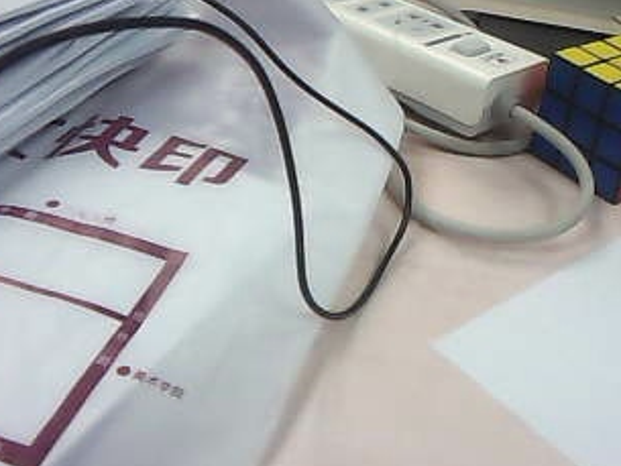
(1) Taking depth into account, what's the distance between the surface at [369, 387] and the power strip @ [410, 45], in metres? Answer in JSON.
Solution: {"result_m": 0.207}
(2) Estimate the distance from the camera to the power strip @ [410, 45]. Give it in metres. Answer in JSON.
Solution: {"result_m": 0.467}
(3) Which has the larger distance to the camera, the surface at [78, 416] or the surface at [613, 214]? Answer in JSON.
Solution: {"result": "surface at [613, 214]"}
(4) how far away is the surface at [587, 342] from the camera in this shot
Give it in metres. Answer in JSON.
Solution: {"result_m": 0.352}
